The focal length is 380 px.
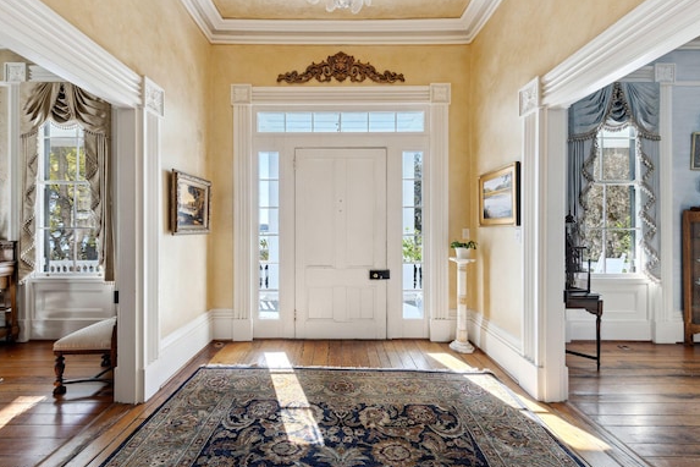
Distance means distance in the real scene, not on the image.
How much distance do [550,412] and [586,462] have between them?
0.62 meters

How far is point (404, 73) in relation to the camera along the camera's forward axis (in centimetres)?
465

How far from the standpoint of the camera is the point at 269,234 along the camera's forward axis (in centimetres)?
473

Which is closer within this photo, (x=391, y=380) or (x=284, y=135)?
(x=391, y=380)

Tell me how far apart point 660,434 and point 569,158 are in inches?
122

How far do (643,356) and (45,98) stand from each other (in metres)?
7.34

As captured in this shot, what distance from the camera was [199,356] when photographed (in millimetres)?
4062

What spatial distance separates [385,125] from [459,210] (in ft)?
4.57

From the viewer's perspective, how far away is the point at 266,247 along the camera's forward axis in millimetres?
4731

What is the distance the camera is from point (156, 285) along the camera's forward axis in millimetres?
3185

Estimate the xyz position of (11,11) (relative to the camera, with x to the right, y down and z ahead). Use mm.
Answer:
(-1635, -1071, 1825)

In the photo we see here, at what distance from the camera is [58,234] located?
4655 millimetres

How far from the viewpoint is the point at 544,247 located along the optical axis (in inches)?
121

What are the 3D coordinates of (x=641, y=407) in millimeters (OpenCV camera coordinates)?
(2246, 1341, 2969)

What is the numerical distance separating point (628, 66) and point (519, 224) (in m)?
1.49

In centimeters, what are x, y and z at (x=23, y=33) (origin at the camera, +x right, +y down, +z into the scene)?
(-164, -101, 190)

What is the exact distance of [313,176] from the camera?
471 cm

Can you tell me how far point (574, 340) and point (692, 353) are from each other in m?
1.11

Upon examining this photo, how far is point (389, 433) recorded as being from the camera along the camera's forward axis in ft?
8.24

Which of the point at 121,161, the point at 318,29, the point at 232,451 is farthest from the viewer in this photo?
the point at 318,29

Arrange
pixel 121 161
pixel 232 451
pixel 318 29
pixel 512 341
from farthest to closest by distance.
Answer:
pixel 318 29 > pixel 512 341 > pixel 121 161 > pixel 232 451

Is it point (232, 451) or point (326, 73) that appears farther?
point (326, 73)

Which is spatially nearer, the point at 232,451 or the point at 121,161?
the point at 232,451
